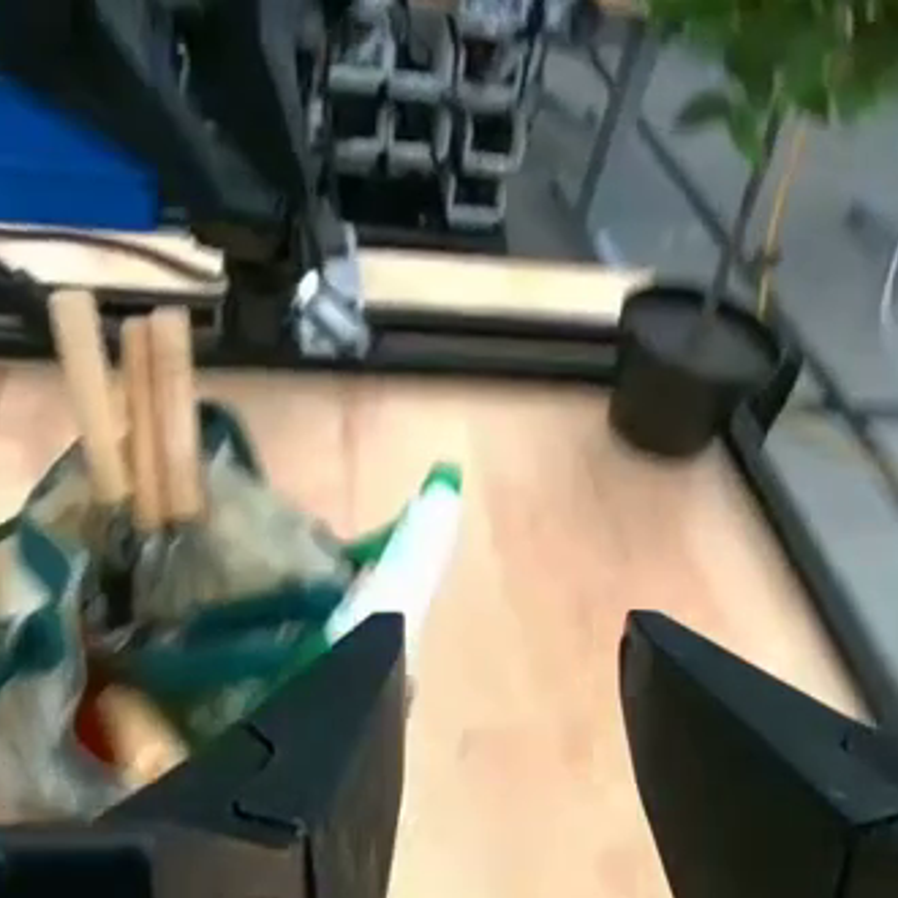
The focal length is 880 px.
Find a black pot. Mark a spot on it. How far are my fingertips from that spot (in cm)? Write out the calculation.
Where the fingertips would meet: at (509, 645), depth: about 10.9 cm
Black pot: at (706, 366), depth: about 61.6 cm
Ahead = object depth - fingertip depth = 61.6 - 10.9 = 50.7 cm
Right of the fingertips: about 18.7 cm
Down from the fingertips: about -10.9 cm
Straight-line distance = sqrt(ahead^2 + right^2 + down^2) = sqrt(50.7^2 + 18.7^2 + (-10.9)^2) = 55.1 cm
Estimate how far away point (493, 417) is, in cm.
67.8
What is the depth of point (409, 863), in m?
0.424
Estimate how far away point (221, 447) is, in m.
0.426
